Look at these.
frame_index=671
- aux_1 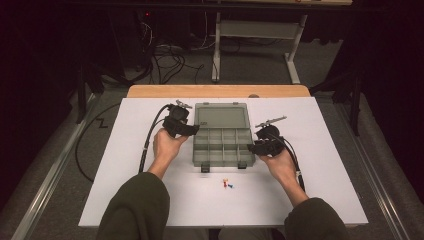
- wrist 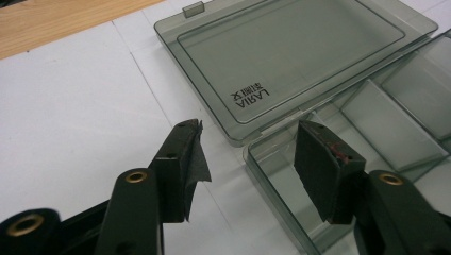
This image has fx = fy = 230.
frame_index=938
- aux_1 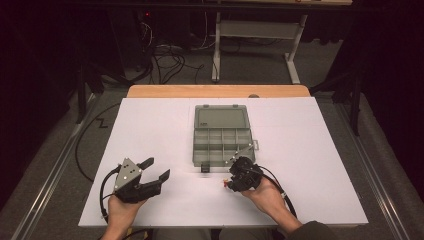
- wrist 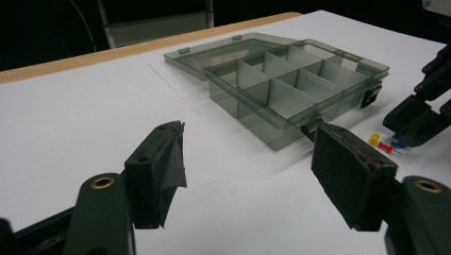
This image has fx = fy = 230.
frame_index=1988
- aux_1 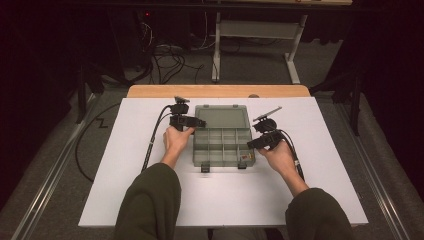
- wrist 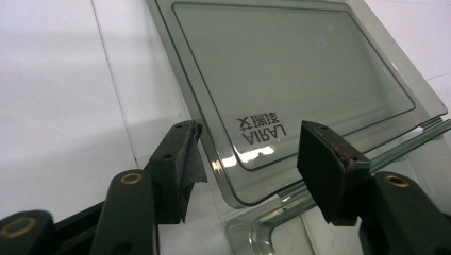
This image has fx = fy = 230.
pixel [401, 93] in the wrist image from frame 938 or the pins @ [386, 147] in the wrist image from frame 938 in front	pins @ [386, 147] in the wrist image from frame 938
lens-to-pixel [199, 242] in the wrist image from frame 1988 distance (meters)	0.11
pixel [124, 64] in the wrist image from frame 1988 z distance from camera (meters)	0.12
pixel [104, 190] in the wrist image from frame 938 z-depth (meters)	0.06
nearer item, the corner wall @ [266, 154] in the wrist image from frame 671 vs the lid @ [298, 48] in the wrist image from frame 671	corner wall
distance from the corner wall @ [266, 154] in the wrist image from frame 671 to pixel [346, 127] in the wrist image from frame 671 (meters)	0.07
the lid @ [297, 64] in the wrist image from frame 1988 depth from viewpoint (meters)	0.17
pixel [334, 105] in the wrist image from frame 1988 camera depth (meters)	0.17
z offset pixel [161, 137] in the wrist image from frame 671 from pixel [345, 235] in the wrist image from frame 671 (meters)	0.03
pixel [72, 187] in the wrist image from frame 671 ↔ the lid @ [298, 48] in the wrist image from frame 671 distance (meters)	0.22
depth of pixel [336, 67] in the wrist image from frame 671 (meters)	0.21
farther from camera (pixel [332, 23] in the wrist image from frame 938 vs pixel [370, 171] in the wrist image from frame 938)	pixel [332, 23] in the wrist image from frame 938
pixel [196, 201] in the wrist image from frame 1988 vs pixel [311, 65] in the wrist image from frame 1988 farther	pixel [311, 65] in the wrist image from frame 1988
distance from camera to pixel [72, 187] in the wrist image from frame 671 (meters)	0.16
